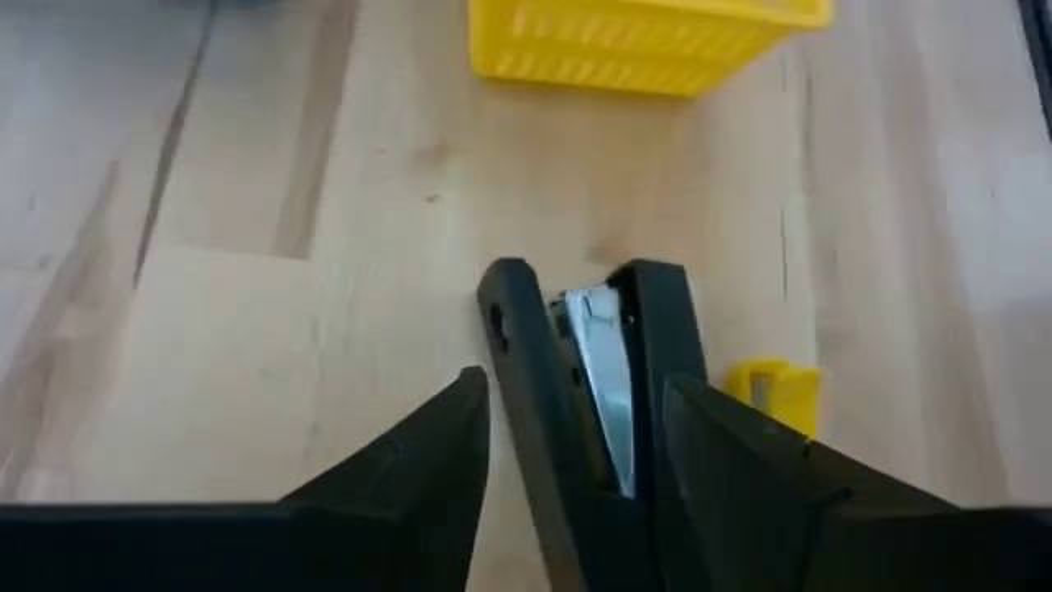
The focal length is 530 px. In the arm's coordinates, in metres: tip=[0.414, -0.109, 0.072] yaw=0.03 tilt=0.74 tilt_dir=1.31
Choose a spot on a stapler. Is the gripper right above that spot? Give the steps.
Stapler: at (587, 387)
Spot straight below the gripper: (533, 420)
Offset right in the image ~ 0.017 m
Offset up in the image ~ 0.009 m
Image right, in the arm's axes = (cos(yaw), sin(yaw)) = (cos(0.03), sin(0.03)) = (1.000, 0.030)
Image up, in the arm's axes = (-sin(yaw), cos(yaw)) = (-0.030, 1.000)
Move = offset right * image right + offset up * image up = 0.017 * (1.000, 0.030) + 0.009 * (-0.030, 1.000) = (0.017, 0.010) m
Target = tip + move = (0.414, -0.109) + (0.017, 0.010) = (0.431, -0.099) m
Length of the move = sqrt(0.017**2 + 0.010**2) = 0.01972 m
Lined up (within 0.02 m)? 0.01972 < 0.02, so yes
